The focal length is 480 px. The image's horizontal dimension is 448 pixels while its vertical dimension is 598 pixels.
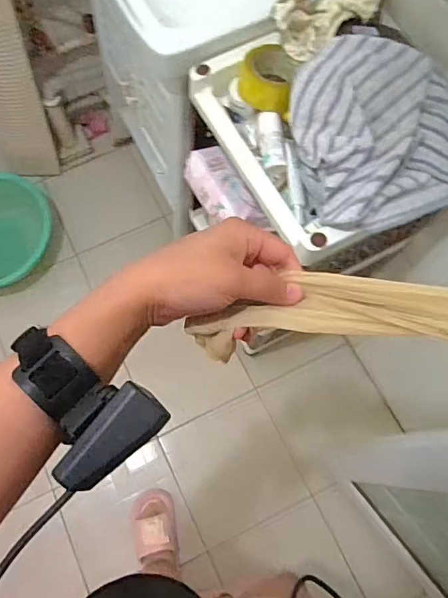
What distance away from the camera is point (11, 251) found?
1.298 m

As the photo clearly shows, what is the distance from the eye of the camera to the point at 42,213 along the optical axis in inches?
51.20

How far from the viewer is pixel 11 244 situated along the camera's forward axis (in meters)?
1.297

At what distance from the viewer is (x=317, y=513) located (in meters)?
1.231

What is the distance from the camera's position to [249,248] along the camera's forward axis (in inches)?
12.08

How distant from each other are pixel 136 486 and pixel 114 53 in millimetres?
1046

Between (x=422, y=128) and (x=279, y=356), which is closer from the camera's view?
(x=422, y=128)

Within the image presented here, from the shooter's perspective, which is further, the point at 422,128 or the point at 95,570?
the point at 95,570

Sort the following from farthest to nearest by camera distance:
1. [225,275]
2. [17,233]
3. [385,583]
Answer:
[17,233] > [385,583] > [225,275]

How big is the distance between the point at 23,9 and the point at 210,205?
30.09 inches

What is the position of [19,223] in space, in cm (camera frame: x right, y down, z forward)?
(-57.6, -21.0, 129.2)

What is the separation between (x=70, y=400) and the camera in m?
0.271

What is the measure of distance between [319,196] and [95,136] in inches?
41.61

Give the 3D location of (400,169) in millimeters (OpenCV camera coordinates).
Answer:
(230, -171, 656)

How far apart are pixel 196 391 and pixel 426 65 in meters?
0.940

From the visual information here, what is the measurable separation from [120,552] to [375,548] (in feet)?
1.975

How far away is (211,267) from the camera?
0.932 ft

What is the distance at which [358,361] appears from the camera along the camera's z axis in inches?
53.18

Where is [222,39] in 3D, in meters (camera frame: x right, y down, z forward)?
(-0.005, -0.375, 0.689)

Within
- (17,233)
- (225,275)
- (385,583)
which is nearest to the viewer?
(225,275)

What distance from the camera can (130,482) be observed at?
4.030ft

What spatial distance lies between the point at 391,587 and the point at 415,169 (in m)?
0.954

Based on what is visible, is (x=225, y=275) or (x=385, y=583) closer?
(x=225, y=275)
